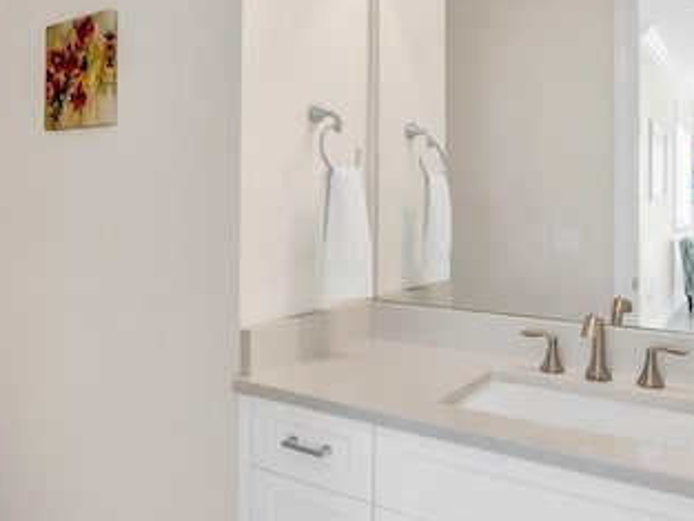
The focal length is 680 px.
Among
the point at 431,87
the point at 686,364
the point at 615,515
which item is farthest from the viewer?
the point at 431,87

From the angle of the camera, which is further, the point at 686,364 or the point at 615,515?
the point at 686,364

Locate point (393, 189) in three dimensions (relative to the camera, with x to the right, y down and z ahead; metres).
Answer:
(0.13, -0.21, 2.03)

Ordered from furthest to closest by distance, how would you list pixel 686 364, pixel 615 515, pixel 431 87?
pixel 431 87, pixel 686 364, pixel 615 515

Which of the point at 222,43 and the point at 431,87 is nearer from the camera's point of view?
the point at 222,43

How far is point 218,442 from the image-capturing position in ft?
5.53

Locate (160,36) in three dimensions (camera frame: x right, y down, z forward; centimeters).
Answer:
(-49, -59, 174)

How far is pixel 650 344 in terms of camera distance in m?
1.64

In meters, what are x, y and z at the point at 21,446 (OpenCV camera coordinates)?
(-1.07, 0.60, 2.22)

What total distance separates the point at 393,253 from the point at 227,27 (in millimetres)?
825

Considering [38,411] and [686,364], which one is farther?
[38,411]

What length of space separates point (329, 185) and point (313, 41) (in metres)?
0.40

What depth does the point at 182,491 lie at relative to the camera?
1773 mm

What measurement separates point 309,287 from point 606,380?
75 cm

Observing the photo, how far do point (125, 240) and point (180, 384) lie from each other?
0.42 metres

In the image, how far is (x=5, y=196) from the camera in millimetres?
2198

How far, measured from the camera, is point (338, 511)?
4.79 ft

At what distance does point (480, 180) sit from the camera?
190 cm

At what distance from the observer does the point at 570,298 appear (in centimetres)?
178

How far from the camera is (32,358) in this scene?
215cm

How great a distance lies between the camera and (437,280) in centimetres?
198

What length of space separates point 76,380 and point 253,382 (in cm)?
74

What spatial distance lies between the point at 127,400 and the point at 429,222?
3.19 feet
